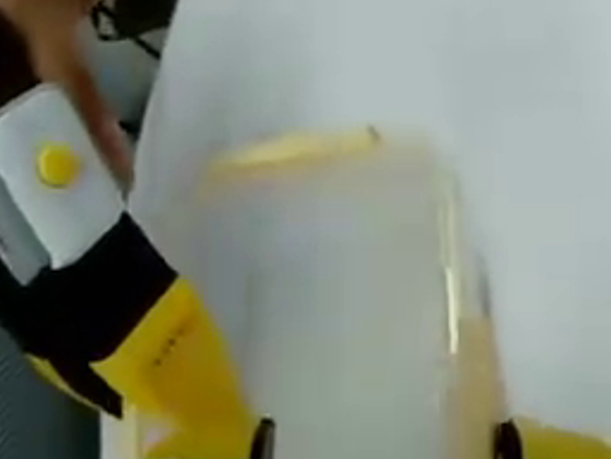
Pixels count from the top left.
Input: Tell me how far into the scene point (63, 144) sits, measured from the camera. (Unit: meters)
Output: About 0.088 m from the camera.
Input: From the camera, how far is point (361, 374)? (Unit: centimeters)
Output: The camera is 19.7 cm from point (361, 374).
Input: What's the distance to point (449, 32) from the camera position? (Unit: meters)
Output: About 0.232 m from the camera.
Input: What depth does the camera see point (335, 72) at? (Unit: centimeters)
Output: It's 25.5 cm away.
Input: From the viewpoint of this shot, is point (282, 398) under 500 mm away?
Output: Yes.
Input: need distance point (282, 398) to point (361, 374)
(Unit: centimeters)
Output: roughly 3.7 cm
